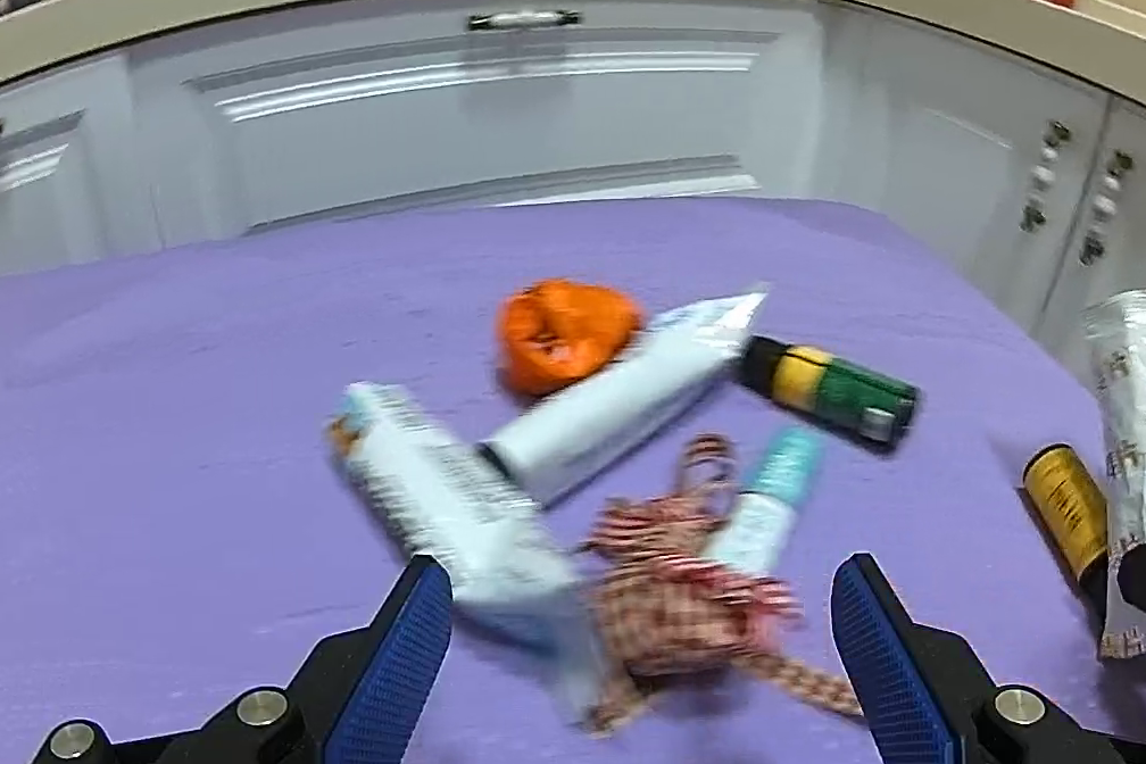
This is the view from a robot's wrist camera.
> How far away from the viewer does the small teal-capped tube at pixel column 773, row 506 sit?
Estimated at 21.5 cm.
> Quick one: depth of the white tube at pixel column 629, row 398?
I'd say 23.0 cm.
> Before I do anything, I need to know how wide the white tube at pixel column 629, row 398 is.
I'd put it at 2.9 cm.
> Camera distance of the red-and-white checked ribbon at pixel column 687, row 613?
About 15.3 cm from the camera.
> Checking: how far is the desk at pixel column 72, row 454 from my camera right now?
Approximately 21.4 cm.
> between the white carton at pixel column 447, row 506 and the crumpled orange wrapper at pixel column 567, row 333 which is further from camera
Probably the crumpled orange wrapper.
